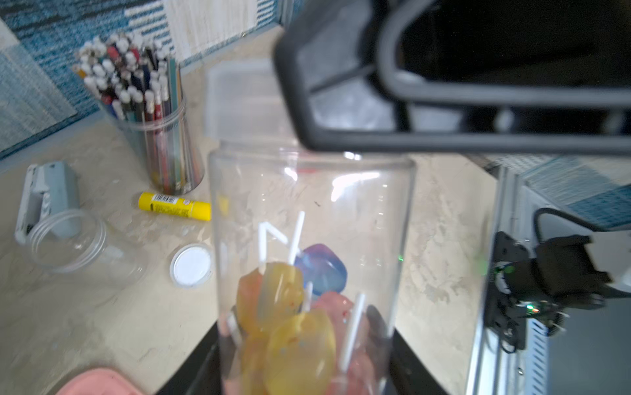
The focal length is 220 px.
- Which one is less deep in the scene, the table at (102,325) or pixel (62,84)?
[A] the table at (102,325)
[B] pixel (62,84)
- [A] the table at (102,325)
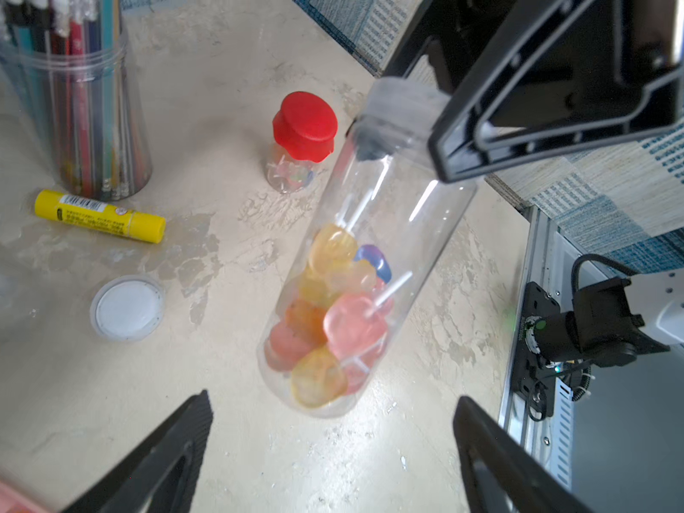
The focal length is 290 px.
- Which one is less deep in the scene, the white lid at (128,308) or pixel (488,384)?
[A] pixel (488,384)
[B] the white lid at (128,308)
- [B] the white lid at (128,308)
